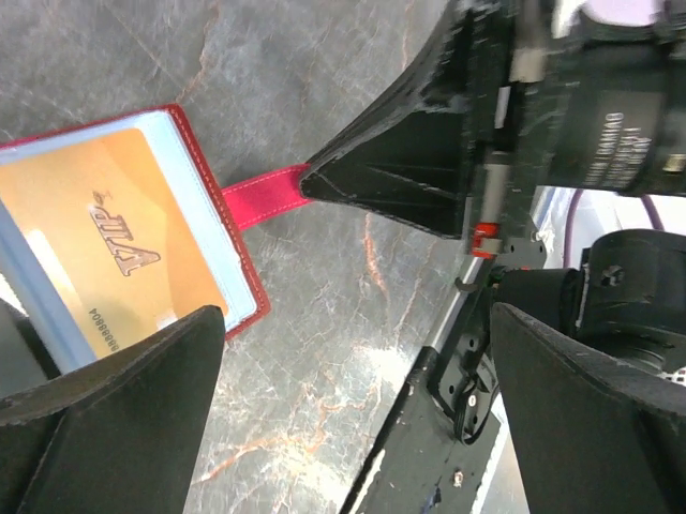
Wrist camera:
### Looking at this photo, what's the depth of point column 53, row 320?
Around 16.3 cm.

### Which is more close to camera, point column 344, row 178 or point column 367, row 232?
Point column 344, row 178.

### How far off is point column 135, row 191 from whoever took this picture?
Around 18.2 cm.

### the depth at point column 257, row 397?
Around 22.6 cm.

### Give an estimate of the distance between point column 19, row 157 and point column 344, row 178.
Around 12.0 cm.

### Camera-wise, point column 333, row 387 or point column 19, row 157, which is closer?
Point column 19, row 157.

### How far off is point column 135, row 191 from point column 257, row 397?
Around 11.1 cm.

